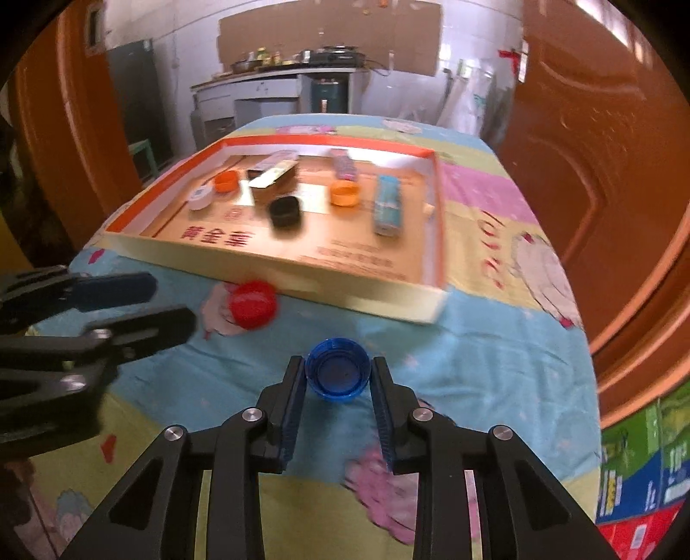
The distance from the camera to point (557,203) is 472 mm.
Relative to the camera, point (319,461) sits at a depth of 106 mm.
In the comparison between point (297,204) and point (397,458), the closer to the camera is point (397,458).
